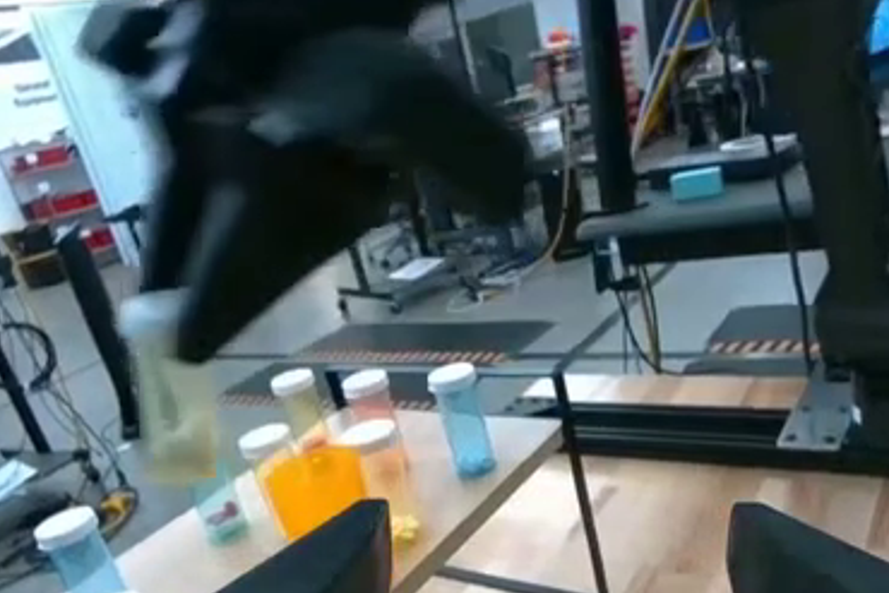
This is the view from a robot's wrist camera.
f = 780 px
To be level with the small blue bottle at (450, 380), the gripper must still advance 0.31 meters.
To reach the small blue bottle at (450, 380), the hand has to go left.
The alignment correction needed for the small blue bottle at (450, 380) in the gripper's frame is 0.03 meters left and 0.08 meters down.
